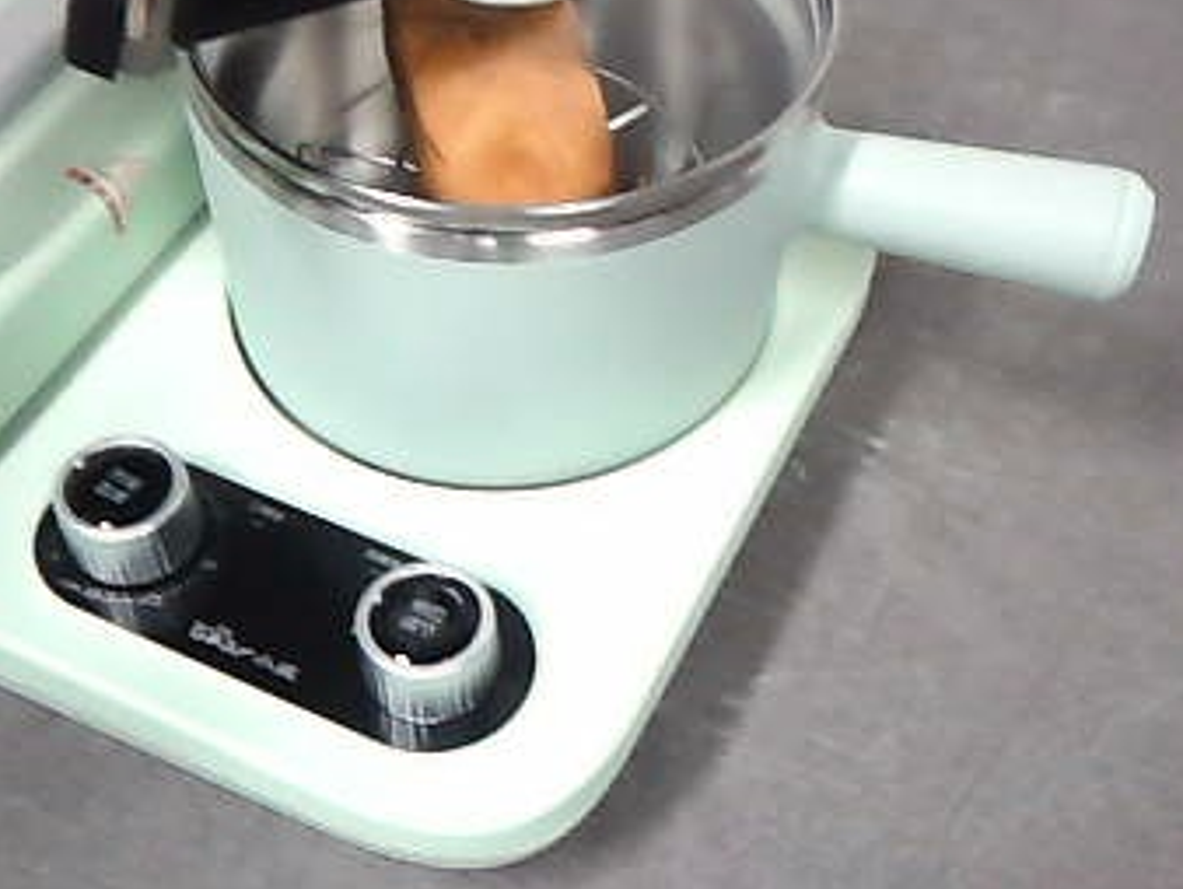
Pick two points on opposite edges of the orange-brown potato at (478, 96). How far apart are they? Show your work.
True span ≈ 4.6 cm
Edges: (407, 107), (594, 80)
Span in pixels = √((594 − 407)² + (107 − 80)²) = 189 px
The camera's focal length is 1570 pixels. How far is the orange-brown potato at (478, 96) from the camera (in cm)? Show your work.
Depth = focal length × true span ÷ span in pixels = 1570 × 4.6 ÷ 189 = 38.2 cm
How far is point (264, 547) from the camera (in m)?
0.395
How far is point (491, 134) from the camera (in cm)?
37.2
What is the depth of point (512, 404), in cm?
38.0
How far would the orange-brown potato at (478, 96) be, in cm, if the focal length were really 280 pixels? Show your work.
Depth = focal length × true span ÷ span in pixels = 280 × 4.6 ÷ 189 = 6.8 cm
